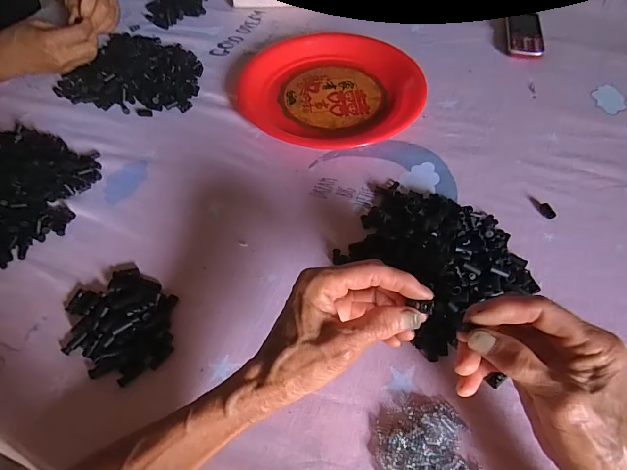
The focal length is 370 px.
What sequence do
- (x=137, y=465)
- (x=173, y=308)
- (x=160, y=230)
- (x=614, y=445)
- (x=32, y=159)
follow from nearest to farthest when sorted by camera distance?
(x=614, y=445) → (x=137, y=465) → (x=173, y=308) → (x=160, y=230) → (x=32, y=159)

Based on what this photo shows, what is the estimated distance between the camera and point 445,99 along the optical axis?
538 millimetres

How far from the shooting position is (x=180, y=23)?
0.698 meters

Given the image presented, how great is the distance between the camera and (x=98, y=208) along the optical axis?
440 millimetres

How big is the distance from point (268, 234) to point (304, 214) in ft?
0.159

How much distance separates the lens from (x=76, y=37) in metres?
0.574

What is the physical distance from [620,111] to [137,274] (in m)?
0.645

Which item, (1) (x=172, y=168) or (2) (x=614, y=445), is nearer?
(2) (x=614, y=445)

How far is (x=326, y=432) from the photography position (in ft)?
1.004

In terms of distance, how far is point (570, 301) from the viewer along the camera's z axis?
36.6 cm

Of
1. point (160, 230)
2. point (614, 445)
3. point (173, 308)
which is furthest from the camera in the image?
point (160, 230)

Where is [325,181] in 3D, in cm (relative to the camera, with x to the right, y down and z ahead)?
(1.4, -6.6, 45.9)

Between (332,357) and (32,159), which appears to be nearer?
(332,357)

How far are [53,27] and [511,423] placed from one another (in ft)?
2.500

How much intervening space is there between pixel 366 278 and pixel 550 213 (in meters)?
0.289

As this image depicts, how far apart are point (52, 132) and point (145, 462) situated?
0.486 m

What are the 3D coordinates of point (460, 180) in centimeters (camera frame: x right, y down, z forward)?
(17.9, -6.6, 45.5)

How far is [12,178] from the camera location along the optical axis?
0.445 metres

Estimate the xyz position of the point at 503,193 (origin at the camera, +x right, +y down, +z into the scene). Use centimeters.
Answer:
(22.4, -4.9, 44.2)

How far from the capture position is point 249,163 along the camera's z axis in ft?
1.564

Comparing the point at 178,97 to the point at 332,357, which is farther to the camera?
the point at 178,97

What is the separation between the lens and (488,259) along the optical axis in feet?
1.208

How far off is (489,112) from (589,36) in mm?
270
